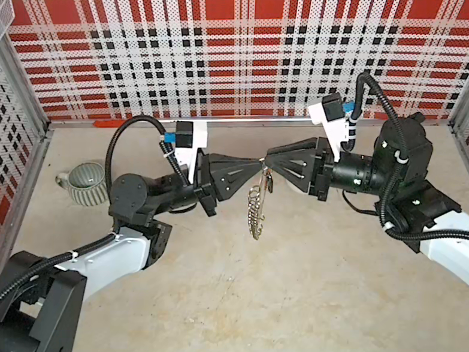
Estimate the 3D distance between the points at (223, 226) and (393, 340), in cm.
42.6
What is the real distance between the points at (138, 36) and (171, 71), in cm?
13.1
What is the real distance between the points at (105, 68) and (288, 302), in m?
0.747
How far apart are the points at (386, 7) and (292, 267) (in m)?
0.640
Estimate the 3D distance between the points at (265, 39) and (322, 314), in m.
0.659
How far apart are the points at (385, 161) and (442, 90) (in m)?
0.739
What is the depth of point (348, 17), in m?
1.055
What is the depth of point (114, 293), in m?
0.928
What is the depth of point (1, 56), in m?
1.065
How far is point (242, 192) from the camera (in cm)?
70.1
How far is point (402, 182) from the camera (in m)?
0.596
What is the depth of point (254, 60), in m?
1.156
